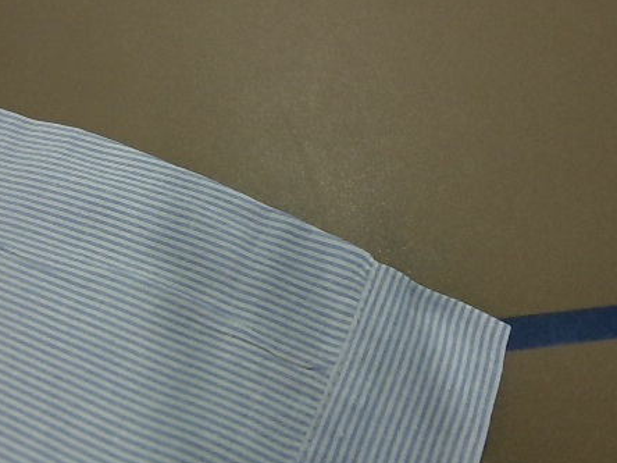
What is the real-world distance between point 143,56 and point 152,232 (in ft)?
0.266

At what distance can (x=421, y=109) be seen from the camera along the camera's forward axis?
0.232 m

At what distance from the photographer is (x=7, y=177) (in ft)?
0.751

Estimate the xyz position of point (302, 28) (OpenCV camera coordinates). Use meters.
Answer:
(-0.003, -0.080, 0.255)

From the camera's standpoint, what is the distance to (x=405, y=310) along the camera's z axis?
19.5 centimetres

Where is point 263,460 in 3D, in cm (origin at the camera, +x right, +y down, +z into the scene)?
(-1.2, 6.3, 17.6)

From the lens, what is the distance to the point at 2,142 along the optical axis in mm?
238

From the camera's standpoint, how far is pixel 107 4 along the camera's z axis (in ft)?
0.884

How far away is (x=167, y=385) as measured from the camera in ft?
0.620

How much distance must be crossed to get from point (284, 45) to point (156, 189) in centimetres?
7.9

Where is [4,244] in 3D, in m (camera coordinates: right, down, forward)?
(-0.103, 0.004, 0.215)

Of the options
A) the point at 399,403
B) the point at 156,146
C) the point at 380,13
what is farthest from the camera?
the point at 380,13

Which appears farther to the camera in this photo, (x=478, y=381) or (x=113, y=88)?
(x=113, y=88)

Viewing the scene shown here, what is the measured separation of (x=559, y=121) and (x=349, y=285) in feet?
0.312

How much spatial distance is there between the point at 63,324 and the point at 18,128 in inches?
3.39

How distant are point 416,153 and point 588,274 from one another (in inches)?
2.64

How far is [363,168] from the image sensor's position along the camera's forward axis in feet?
0.725

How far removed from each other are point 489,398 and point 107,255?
0.128 m

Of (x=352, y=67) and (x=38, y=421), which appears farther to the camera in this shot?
(x=352, y=67)

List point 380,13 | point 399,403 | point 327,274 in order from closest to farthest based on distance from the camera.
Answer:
point 399,403
point 327,274
point 380,13

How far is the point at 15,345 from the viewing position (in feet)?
0.649

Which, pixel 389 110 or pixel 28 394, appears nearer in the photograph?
pixel 28 394

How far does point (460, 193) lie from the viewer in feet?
0.702
